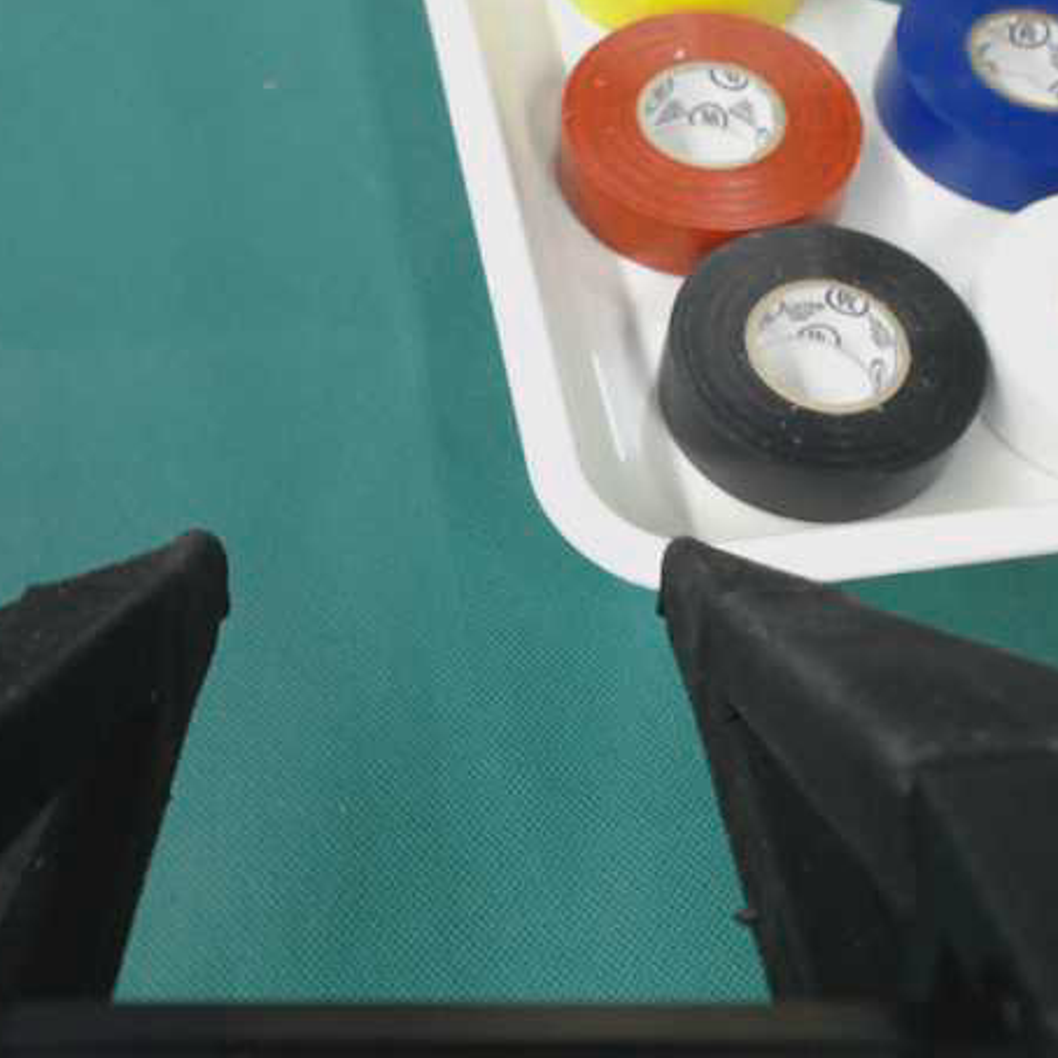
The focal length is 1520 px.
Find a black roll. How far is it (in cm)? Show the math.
Pixel: (795, 453)
Opposite edges: (671, 323), (969, 423)
Apparent size = sqrt((969 - 671)^2 + (423 - 323)^2) = 314 px
Real size: about 6.8 cm
Distance = focal length * real size / apparent size = 1520 * 6.8 / 314 = 32.9 cm
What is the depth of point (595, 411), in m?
0.346
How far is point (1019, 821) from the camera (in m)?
0.083
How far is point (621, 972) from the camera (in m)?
0.282
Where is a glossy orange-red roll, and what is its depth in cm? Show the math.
Pixel: (707, 127)
Opposite edges: (562, 188), (841, 76)
Apparent size = sqrt((841 - 562)^2 + (188 - 76)^2) = 301 px
Real size: about 7.8 cm
Distance = focal length * real size / apparent size = 1520 * 7.8 / 301 = 39.4 cm
